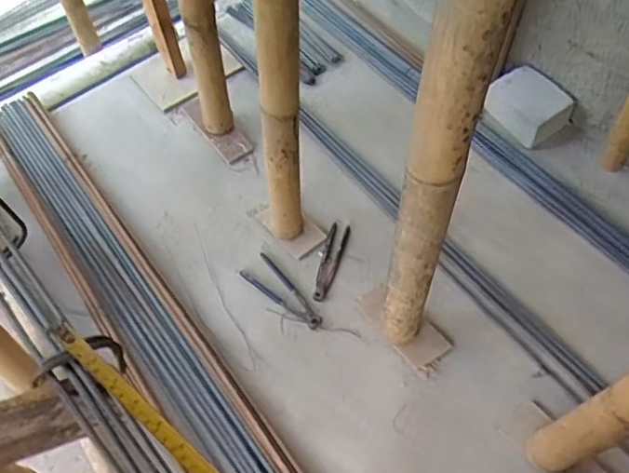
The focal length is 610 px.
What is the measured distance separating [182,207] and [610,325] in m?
1.12

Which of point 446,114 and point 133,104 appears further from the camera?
point 133,104

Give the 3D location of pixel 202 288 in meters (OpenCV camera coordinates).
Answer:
(-0.280, 0.129, 1.534)

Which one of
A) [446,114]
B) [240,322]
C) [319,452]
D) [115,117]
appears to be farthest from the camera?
[115,117]

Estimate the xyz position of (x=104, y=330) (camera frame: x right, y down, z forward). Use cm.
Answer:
(-50.3, 22.4, 147.2)

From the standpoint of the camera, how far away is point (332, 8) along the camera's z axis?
6.139ft

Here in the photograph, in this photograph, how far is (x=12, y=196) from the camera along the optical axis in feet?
5.57

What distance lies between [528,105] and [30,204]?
4.413 ft

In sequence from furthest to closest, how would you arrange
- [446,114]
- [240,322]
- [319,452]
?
[240,322] → [319,452] → [446,114]

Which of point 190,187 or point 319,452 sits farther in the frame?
point 190,187

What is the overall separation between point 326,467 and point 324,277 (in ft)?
1.49

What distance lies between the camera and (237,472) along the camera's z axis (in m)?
1.29

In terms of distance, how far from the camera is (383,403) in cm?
138.2

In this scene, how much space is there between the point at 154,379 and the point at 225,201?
507 millimetres

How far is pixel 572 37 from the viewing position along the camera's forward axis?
1.43 metres

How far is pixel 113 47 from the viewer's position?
222.3cm

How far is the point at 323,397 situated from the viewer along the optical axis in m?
1.39

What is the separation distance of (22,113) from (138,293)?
2.395 feet

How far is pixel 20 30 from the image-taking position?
2382 mm

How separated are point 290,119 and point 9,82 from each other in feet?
5.22

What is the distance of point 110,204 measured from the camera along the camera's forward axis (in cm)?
167.7

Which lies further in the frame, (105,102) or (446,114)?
(105,102)

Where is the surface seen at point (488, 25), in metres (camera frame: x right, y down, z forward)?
(0.193, -0.235, 0.683)
